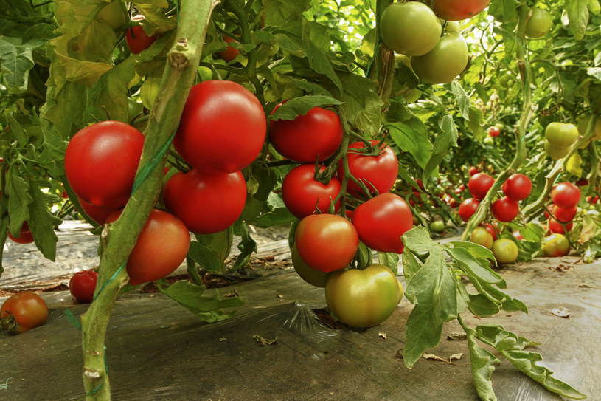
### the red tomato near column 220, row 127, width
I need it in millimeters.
73

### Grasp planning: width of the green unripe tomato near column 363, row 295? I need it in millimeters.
80

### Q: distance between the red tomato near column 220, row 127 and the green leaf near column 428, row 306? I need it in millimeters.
255

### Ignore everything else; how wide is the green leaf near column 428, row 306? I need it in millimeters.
52

